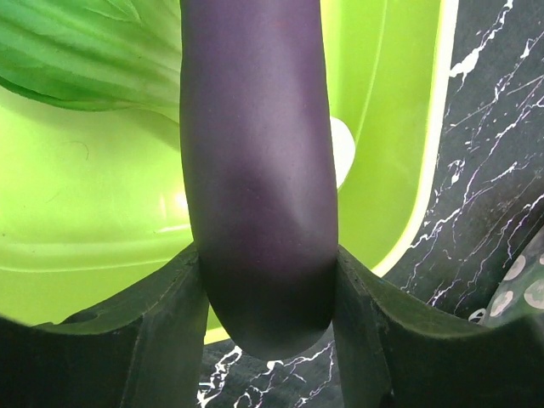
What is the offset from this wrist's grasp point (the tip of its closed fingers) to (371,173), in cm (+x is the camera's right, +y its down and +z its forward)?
(6.0, -3.7, 6.8)

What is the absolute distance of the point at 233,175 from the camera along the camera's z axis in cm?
10.3

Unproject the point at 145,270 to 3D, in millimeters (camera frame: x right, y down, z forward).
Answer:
(-77, 41, 223)

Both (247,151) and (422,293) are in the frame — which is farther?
(422,293)

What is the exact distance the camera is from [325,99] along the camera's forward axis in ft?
0.374

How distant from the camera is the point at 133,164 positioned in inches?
8.70

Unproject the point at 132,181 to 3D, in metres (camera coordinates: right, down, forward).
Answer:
(-0.085, -0.014, 0.223)

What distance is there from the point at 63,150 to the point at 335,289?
0.575 feet

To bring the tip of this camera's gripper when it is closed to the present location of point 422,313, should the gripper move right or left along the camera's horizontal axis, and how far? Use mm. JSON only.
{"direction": "right", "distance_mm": 33}

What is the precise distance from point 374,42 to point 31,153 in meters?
0.200

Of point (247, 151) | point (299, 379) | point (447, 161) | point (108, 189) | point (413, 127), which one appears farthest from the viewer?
point (299, 379)

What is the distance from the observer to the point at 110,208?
0.734 feet

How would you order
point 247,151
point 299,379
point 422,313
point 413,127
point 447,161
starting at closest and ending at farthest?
point 422,313 < point 247,151 < point 413,127 < point 447,161 < point 299,379

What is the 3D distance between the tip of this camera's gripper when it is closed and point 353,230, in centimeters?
8.4

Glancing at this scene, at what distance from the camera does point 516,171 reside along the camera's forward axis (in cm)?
30.4

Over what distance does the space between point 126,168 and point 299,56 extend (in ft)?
0.502

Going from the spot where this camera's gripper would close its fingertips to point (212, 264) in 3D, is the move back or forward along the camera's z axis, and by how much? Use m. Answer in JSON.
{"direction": "back", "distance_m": 0.035}

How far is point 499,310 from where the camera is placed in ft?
1.004

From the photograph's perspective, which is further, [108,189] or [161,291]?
[108,189]

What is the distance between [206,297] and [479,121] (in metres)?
0.257

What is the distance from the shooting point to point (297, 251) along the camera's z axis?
0.355 ft

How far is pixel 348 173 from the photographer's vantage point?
234mm

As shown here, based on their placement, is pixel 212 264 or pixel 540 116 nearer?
pixel 212 264

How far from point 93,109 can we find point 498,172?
11.80 inches

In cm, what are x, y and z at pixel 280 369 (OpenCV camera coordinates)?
(0.7, 13.7, 30.3)

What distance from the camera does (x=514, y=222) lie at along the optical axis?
0.321m

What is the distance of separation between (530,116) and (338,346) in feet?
0.922
